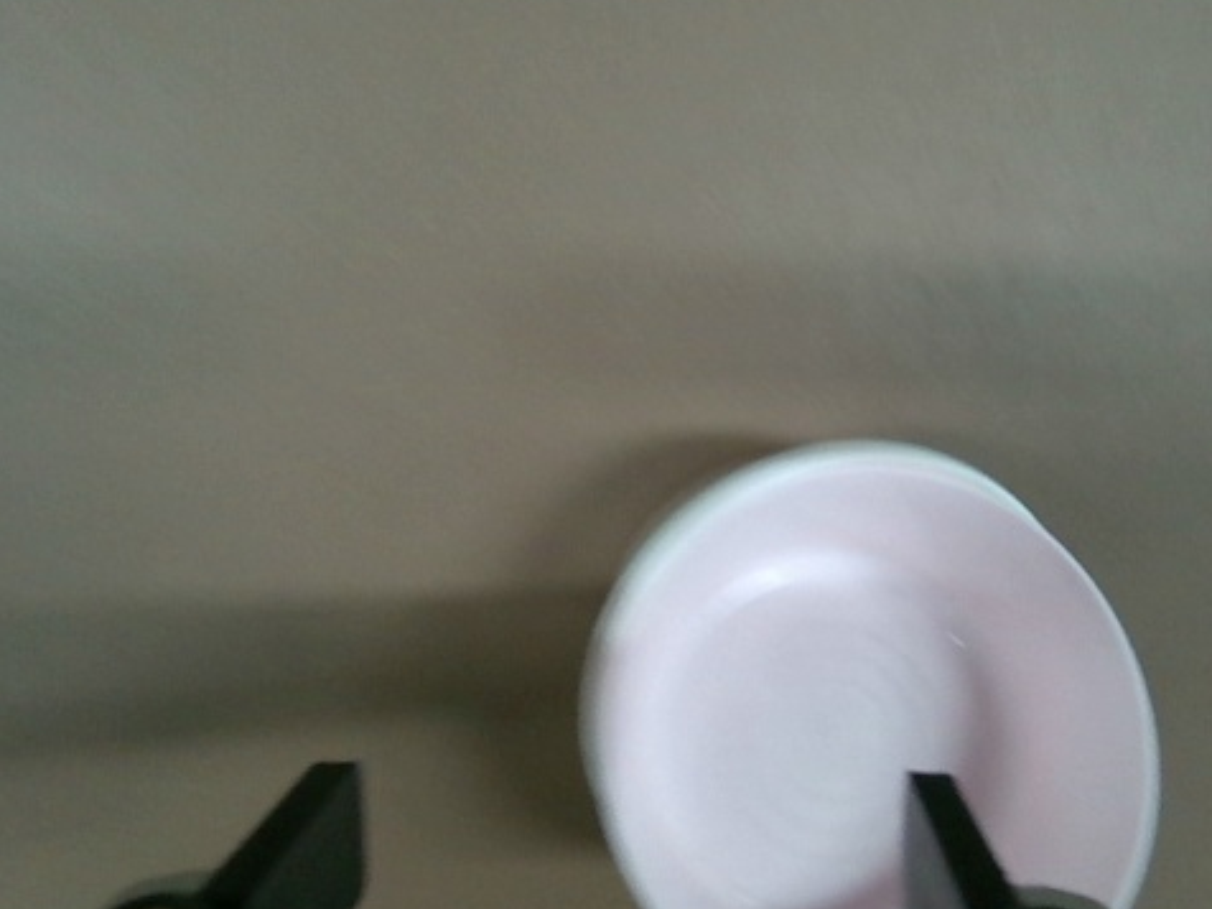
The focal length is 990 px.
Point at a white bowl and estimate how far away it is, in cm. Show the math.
Pixel: (854, 617)
Endpoints: (615, 853), (1103, 604)
Size in pixels = √((1103 − 615)² + (853 − 604)²) = 548 px
Physical size ≈ 12.2 cm
Depth = focal length × physical size ÷ size in pixels = 990 × 12.2 ÷ 548 = 22.0 cm
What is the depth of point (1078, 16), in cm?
24.8
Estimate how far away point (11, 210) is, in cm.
20.8
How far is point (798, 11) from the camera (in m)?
0.23
